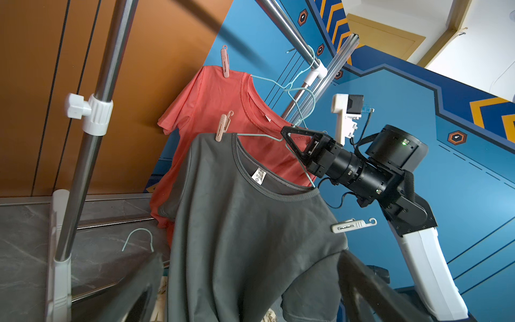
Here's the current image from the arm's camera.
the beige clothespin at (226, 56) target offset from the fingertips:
left 0.06 metres / up 0.10 metres / forward 0.42 metres
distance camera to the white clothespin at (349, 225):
0.33 metres
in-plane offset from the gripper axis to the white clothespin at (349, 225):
right 0.18 metres / down 0.16 metres
